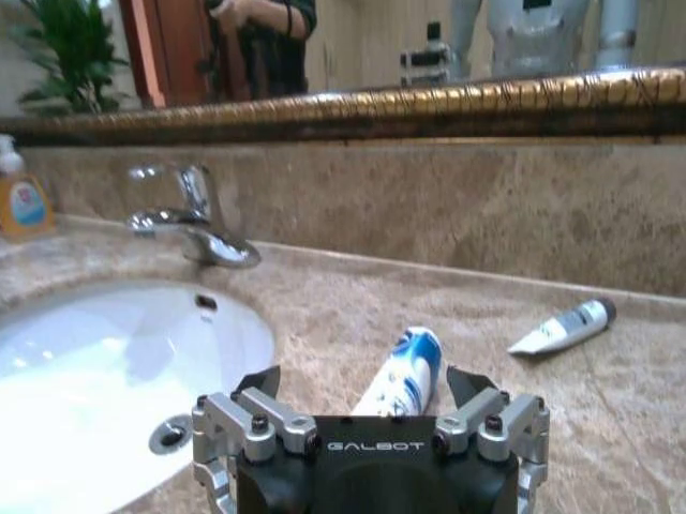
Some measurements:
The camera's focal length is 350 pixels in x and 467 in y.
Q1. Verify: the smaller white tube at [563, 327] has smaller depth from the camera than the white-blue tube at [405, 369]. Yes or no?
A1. No.

